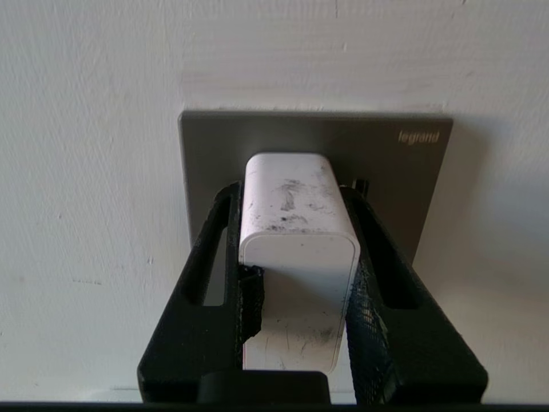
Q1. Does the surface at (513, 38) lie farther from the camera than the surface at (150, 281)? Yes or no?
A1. no

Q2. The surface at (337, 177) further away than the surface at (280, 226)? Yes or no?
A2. yes

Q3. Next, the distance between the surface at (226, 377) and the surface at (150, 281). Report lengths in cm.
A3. 11.6 cm

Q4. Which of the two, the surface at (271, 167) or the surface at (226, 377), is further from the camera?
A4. the surface at (271, 167)

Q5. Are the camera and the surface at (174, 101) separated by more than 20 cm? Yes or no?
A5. no

